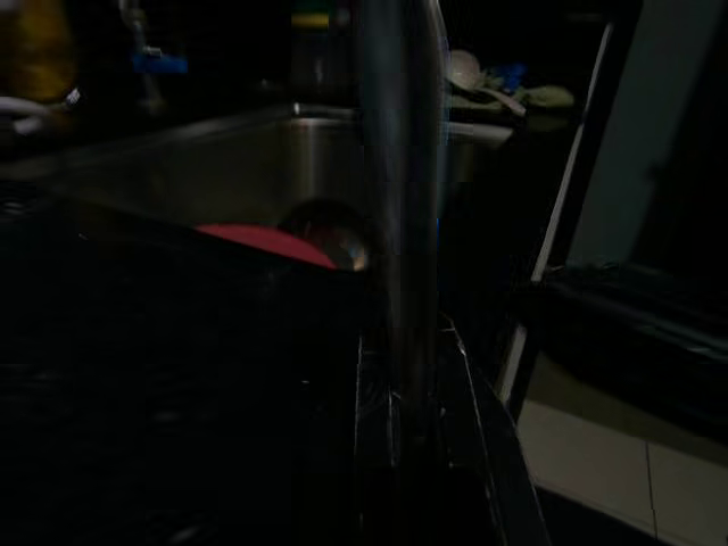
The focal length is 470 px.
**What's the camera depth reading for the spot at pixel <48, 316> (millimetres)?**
Approx. 177 mm.

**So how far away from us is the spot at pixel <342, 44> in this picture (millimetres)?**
Approx. 861 mm.

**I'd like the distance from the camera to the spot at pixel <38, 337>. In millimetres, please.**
Approx. 166 mm.

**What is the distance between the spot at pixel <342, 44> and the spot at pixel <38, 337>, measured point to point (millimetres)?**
Approx. 822 mm.

